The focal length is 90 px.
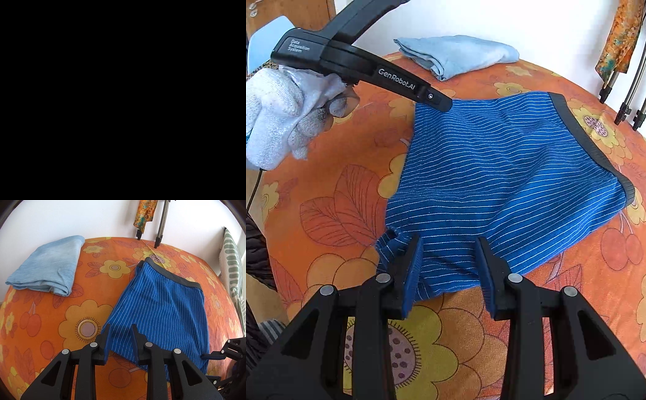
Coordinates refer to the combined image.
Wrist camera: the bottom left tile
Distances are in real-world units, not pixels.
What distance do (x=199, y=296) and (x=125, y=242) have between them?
0.327 metres

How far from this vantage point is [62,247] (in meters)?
0.218

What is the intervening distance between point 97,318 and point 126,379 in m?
0.108

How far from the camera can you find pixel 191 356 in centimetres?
10.7

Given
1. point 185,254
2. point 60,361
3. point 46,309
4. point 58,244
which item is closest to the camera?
point 60,361

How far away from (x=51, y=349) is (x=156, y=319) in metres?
0.184

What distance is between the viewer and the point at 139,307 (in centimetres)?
15.7

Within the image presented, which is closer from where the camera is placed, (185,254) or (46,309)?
(46,309)

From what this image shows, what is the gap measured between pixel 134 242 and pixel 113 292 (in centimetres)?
28.9

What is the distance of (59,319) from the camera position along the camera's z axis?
0.459 feet

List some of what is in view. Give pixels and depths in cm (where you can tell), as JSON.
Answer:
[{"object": "green-striped pillow", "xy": [234, 264]}, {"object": "dark grey waistband", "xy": [171, 275], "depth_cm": 20.7}, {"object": "orange flowered bed sheet", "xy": [61, 317], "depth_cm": 14.3}, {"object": "hanging patterned cloth", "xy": [144, 214]}, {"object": "folded light blue cloth", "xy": [45, 266], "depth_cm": 17.1}]

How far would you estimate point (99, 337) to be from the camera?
0.090 m

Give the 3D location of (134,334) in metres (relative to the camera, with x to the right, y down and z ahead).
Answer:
(0.015, 0.035, 0.098)

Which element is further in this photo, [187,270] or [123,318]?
[187,270]

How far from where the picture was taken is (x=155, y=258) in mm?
277

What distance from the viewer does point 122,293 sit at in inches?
6.85

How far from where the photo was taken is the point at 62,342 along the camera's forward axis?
0.393ft

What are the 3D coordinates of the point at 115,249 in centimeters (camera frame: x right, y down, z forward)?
(-1.9, -17.5, 28.1)
